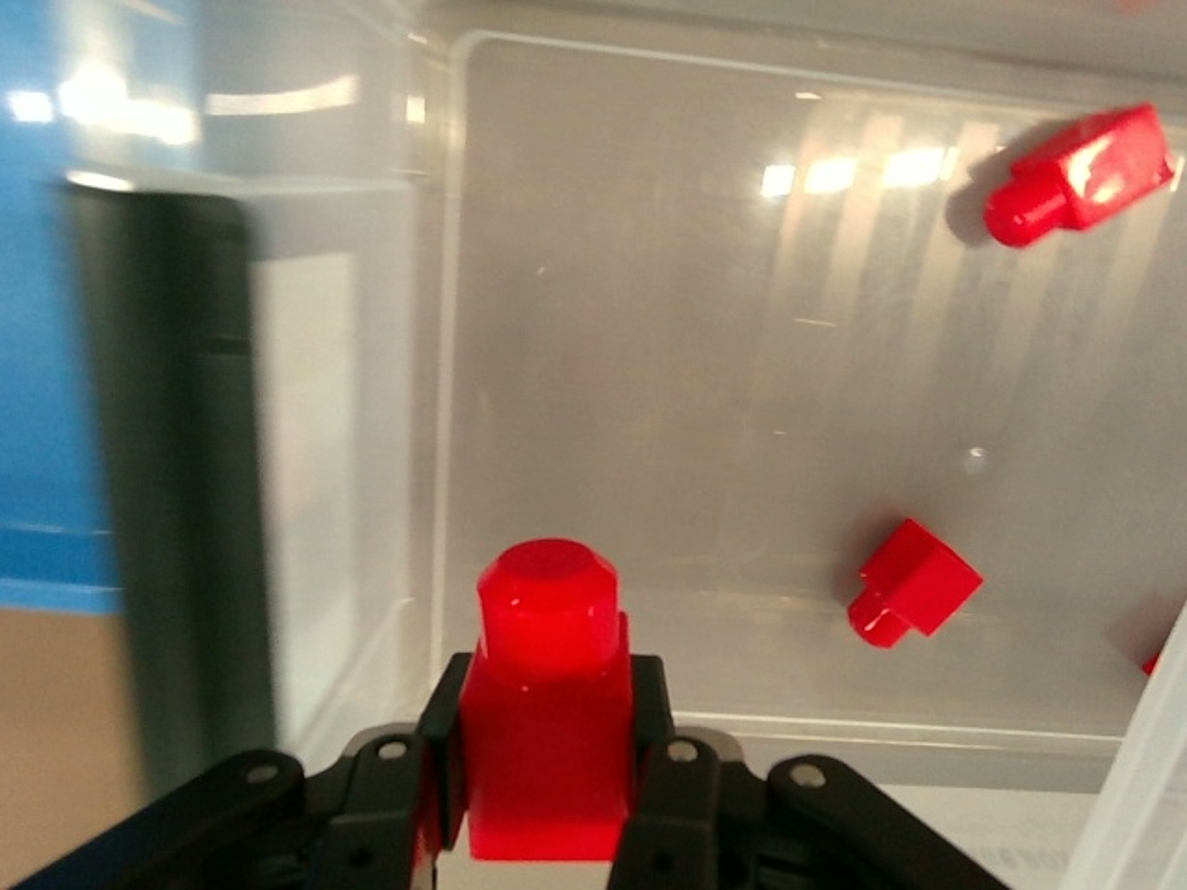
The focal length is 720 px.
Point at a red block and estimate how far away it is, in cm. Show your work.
Pixel: (548, 696)
Edges: (462, 699), (631, 699)
Span in the image = 631 − 462 = 169 px
True span ≈ 3.1 cm
Distance = focal length × true span / span in the image = 720 × 3.1 / 169 = 13.2 cm
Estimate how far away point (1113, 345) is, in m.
0.318
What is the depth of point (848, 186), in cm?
29.1
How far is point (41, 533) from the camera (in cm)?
32.7
